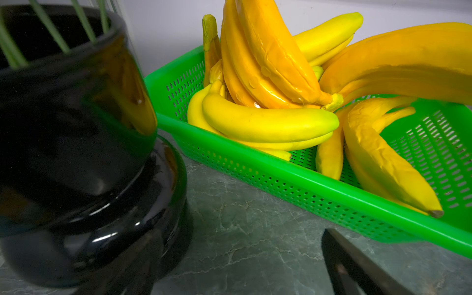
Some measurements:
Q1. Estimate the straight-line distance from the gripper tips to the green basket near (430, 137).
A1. 29cm.

